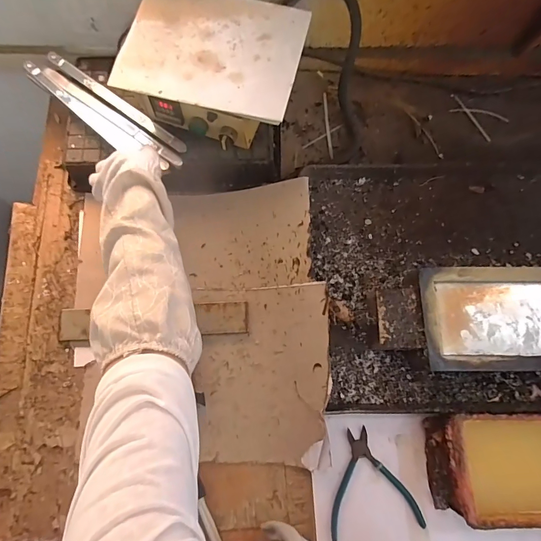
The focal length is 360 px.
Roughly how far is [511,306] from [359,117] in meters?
0.414

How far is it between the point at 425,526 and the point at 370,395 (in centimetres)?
18.2

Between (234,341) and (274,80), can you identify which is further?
(234,341)

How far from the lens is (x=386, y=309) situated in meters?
0.508

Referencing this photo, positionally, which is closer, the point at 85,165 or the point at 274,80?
the point at 274,80

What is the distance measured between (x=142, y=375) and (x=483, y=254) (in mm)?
566

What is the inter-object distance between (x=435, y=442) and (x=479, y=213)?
37.4 cm

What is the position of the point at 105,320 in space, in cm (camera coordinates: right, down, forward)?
(-13.7, 4.2, 29.6)

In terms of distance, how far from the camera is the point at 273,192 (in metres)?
0.594

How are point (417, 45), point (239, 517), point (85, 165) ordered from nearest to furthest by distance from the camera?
point (239, 517) < point (85, 165) < point (417, 45)

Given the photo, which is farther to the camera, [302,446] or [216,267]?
[216,267]

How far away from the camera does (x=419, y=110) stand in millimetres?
707

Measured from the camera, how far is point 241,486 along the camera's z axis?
20.66 inches

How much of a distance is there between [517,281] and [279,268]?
1.098ft

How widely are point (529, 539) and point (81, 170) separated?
858 mm

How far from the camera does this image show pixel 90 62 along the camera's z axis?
2.140ft

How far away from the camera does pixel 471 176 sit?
0.644 meters

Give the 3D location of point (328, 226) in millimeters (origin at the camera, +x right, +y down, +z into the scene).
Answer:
(97, -72, 616)

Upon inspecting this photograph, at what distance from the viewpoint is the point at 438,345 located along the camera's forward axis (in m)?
0.482

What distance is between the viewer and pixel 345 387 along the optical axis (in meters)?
0.543

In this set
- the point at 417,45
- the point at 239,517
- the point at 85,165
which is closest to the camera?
the point at 239,517

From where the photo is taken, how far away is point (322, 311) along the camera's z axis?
20.39 inches

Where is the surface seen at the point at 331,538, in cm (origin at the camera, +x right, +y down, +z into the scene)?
(8.2, 36.3, 48.2)
